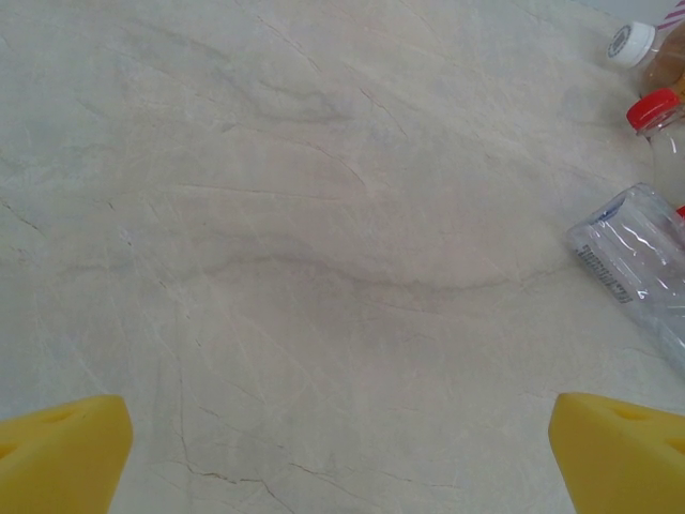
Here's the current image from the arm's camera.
- Pushed sideways the long way to the frame's border, which border does the red cap at (659, 102) hit, right or left?
- Left
- For a person standing where the camera is and facing the same way, which hand, left or right, is farther from the red cap at (659, 102)?
- Left
